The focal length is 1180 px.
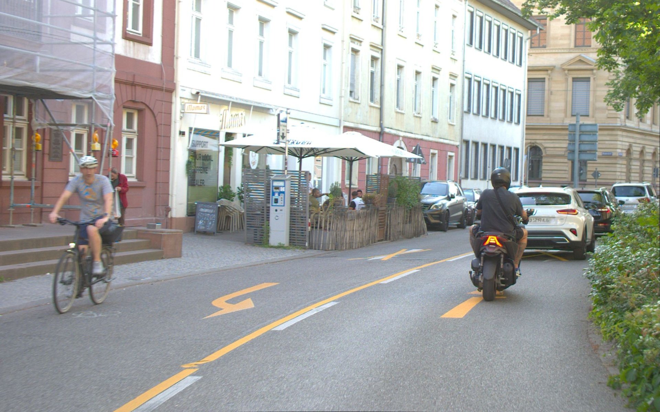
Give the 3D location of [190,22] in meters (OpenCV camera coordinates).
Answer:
(-3.39, -4.41, 29.19)

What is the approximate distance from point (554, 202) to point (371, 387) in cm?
1488

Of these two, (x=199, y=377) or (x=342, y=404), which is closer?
(x=342, y=404)

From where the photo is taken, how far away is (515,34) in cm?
6837

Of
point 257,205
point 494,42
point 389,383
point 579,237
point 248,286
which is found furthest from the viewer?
point 494,42

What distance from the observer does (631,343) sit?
8972mm

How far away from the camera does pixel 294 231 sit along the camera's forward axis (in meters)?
27.3

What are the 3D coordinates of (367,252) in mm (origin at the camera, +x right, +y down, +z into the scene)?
(907, 1151, 26780)

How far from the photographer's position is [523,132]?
70396 mm

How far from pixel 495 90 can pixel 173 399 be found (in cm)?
5798

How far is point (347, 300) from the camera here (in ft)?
50.5

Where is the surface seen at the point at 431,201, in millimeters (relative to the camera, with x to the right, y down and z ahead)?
(3188, -13, 36149)

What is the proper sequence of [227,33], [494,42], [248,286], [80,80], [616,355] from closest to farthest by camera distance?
[616,355] < [248,286] < [80,80] < [227,33] < [494,42]

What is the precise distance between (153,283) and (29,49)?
412cm

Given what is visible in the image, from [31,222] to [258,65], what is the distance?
43.4ft

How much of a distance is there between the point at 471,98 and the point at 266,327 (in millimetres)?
48703

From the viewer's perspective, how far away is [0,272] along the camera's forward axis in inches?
653

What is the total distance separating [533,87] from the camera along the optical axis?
72.4 metres

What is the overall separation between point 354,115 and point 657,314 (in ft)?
115

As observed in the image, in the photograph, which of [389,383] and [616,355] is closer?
[389,383]

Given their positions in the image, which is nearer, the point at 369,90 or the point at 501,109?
the point at 369,90

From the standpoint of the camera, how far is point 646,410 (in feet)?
25.9

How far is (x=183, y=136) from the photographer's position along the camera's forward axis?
29.2m
